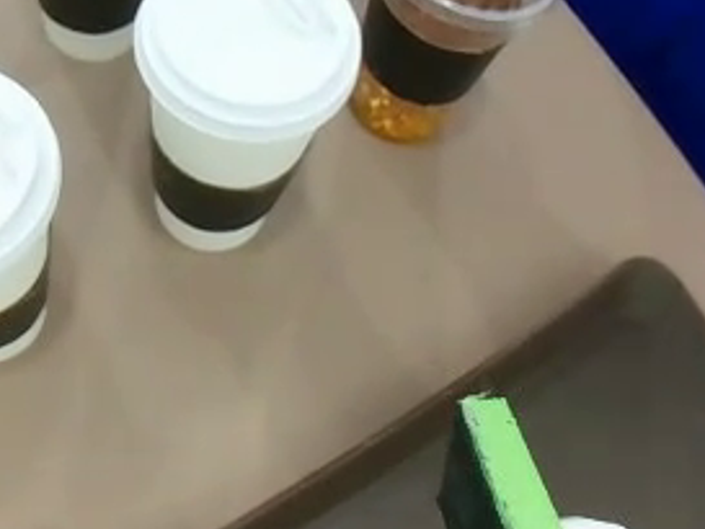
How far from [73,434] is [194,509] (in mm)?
70

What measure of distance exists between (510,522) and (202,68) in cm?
26.4

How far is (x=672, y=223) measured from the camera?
57.2 centimetres

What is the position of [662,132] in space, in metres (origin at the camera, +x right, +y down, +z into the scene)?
(0.208, -0.083, 0.598)

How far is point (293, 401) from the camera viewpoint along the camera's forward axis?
47.3 cm

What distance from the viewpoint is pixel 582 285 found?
53.8 cm

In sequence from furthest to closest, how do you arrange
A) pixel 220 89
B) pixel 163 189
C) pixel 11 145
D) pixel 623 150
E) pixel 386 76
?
1. pixel 623 150
2. pixel 386 76
3. pixel 163 189
4. pixel 220 89
5. pixel 11 145

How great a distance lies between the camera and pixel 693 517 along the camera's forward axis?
1.634 ft

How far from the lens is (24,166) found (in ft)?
1.00

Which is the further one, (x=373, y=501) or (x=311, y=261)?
(x=311, y=261)

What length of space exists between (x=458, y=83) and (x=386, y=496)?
21.2 centimetres

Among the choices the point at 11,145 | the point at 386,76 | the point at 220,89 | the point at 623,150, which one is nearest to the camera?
the point at 11,145

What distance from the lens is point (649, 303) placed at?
52.8 centimetres

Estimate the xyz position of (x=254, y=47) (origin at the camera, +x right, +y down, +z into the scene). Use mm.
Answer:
(-36, -82, 348)

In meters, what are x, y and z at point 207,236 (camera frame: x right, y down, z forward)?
(-0.072, -0.014, 0.465)

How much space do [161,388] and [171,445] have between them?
0.096 feet

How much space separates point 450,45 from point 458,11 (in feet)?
0.10

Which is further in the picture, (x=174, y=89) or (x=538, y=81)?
(x=538, y=81)

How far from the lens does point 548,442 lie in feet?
1.62

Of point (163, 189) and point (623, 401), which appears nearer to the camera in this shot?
point (163, 189)

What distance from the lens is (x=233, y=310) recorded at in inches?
18.99

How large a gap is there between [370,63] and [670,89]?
26.0 cm

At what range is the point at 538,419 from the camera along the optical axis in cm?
49.8
